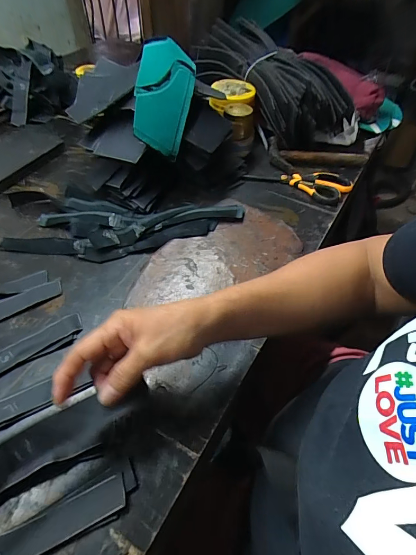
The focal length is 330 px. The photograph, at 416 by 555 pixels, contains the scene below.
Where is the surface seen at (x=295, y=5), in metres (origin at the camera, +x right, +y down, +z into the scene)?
(0.396, -1.238, 1.519)

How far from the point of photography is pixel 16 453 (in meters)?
0.26

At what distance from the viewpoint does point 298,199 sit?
591mm

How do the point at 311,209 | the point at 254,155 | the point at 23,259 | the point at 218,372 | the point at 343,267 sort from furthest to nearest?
the point at 254,155
the point at 311,209
the point at 23,259
the point at 218,372
the point at 343,267

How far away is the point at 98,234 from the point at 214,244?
172 mm

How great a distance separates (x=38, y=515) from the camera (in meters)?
0.28

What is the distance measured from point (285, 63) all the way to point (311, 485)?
69.3 cm

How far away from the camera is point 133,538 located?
0.917 feet

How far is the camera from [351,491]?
223 millimetres

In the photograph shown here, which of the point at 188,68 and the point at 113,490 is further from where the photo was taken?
the point at 188,68

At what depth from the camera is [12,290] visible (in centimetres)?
43.9

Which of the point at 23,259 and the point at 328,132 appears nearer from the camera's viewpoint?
the point at 23,259

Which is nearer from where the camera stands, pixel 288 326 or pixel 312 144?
pixel 288 326

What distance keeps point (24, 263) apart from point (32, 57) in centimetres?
57.4

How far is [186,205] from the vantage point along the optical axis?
564mm

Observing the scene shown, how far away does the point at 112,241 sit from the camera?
493mm

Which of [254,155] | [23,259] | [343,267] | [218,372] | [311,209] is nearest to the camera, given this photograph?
[343,267]

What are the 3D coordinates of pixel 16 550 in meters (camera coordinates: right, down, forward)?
(-0.150, 0.213, 0.261)

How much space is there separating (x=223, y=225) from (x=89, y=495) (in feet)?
1.21

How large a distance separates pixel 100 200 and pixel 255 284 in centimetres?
35.1

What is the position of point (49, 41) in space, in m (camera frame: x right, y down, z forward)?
(-0.666, -0.990, 1.403)

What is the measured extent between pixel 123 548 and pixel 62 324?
0.24m

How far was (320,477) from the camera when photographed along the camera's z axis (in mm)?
250
